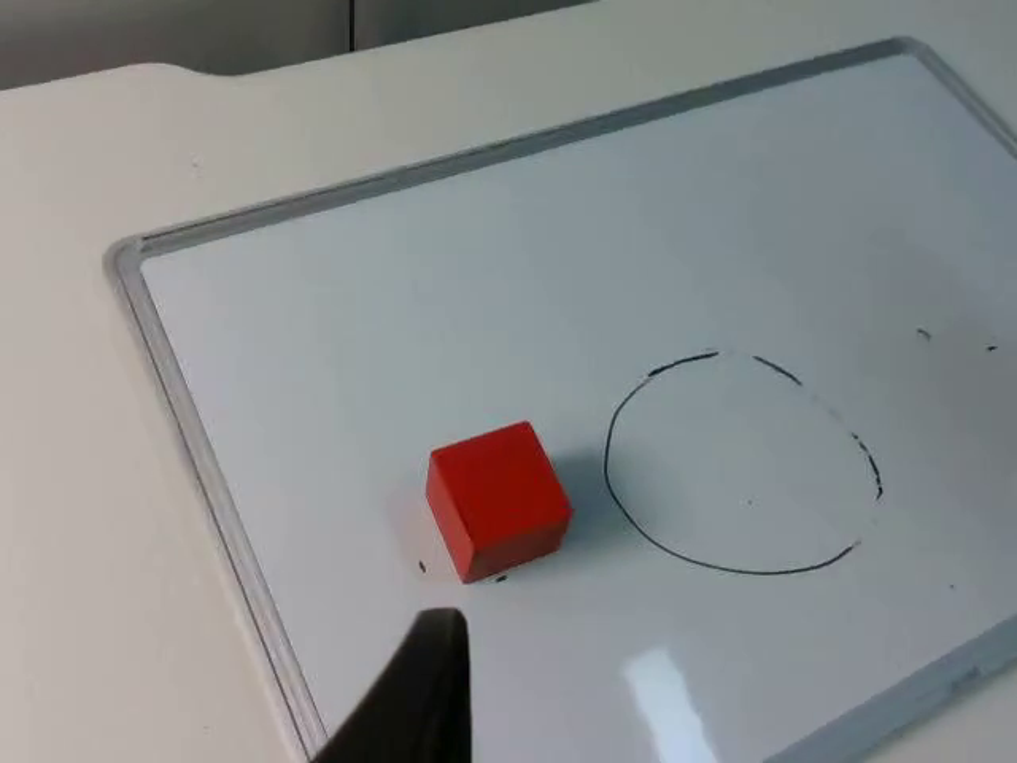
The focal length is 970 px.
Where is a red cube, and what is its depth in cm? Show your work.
Pixel: (498, 499)
Edge pixels: (473, 437), (523, 563)
Size in pixels = √((523 − 473)² + (563 − 437)²) = 136 px
Actual size ≈ 6.5 cm
Depth = focal length × actual size ÷ size in pixels = 970 × 6.5 ÷ 136 = 46.4 cm
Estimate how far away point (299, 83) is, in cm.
62.0
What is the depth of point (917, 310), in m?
0.585
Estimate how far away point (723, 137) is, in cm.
64.2
